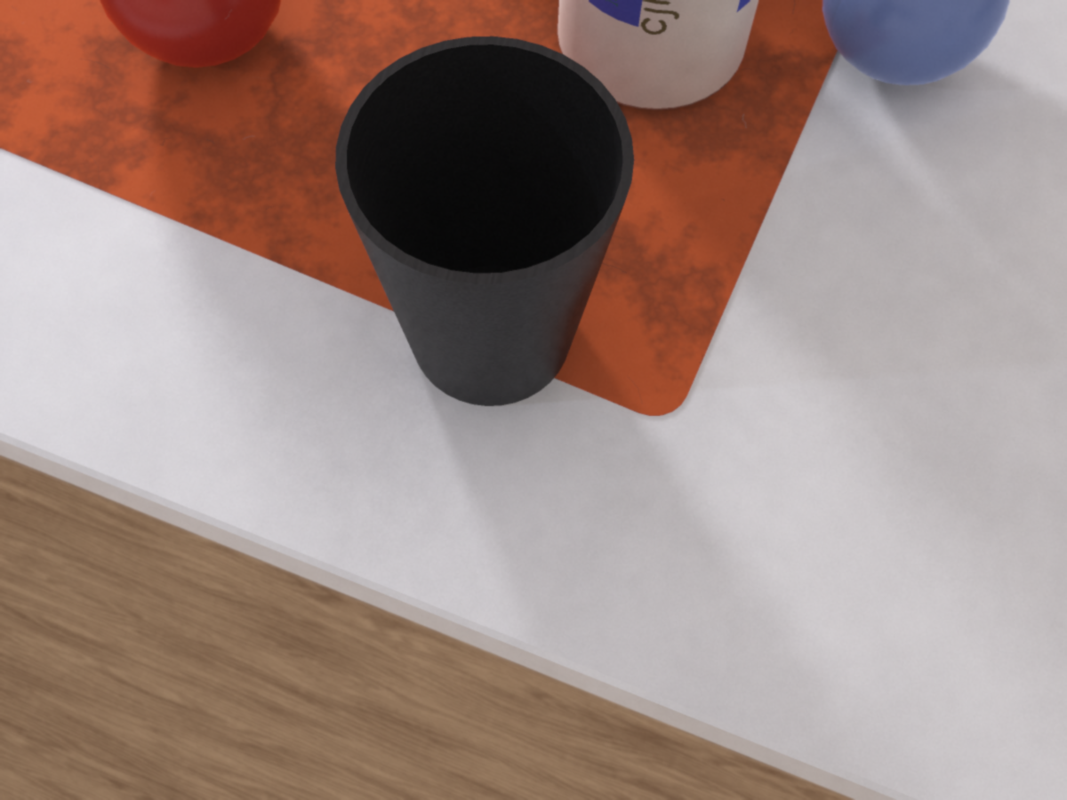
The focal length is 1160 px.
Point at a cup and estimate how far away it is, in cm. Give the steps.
Position in the image: (485, 201)
Edges: (431, 44), (570, 347)
Size in the image = √((570 - 431)² + (347 - 44)²) = 333 px
True size ≈ 10.2 cm
Distance = focal length · true size / size in the image = 1160 · 10.2 / 333 = 35.5 cm
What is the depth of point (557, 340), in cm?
35.6
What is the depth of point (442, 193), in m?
0.373
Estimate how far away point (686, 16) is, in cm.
39.6
